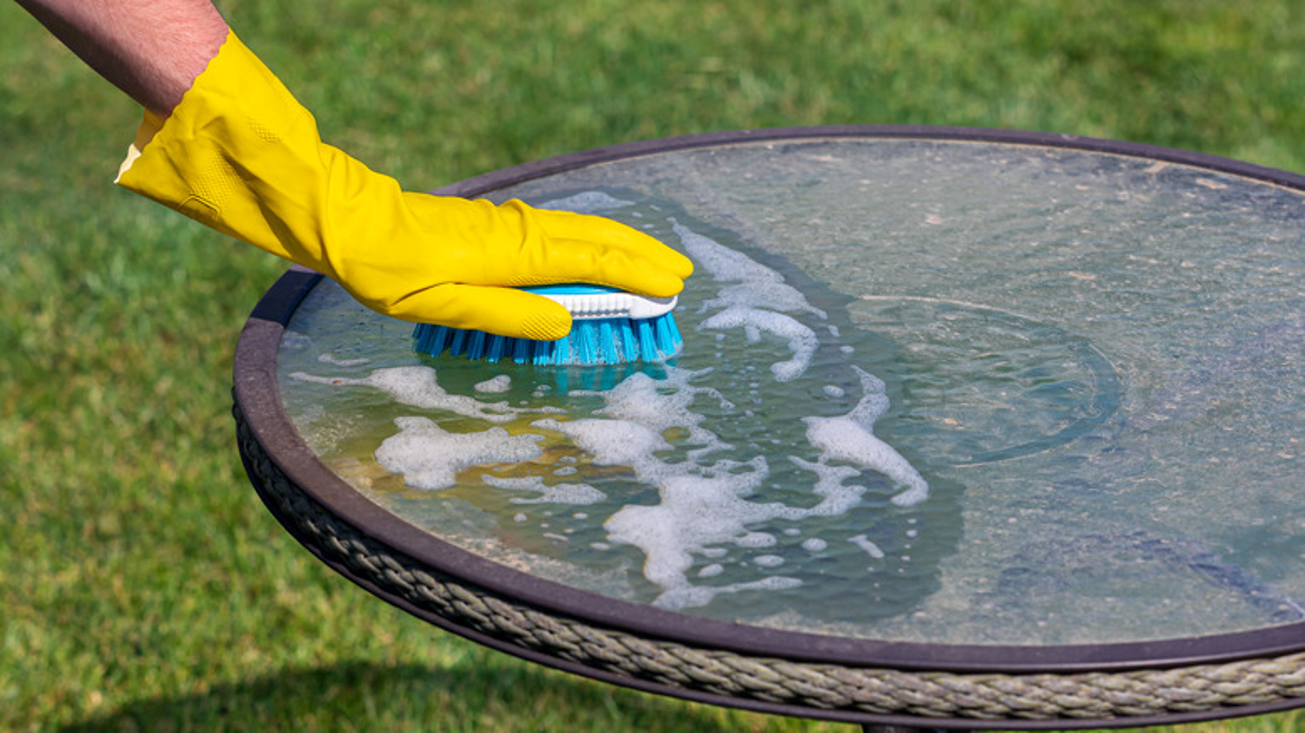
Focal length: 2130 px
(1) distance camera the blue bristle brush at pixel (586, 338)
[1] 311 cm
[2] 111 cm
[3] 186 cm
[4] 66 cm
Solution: [2] 111 cm
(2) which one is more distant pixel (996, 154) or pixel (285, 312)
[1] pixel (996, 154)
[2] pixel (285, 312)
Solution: [1] pixel (996, 154)
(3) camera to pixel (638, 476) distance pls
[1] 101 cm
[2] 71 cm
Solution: [1] 101 cm
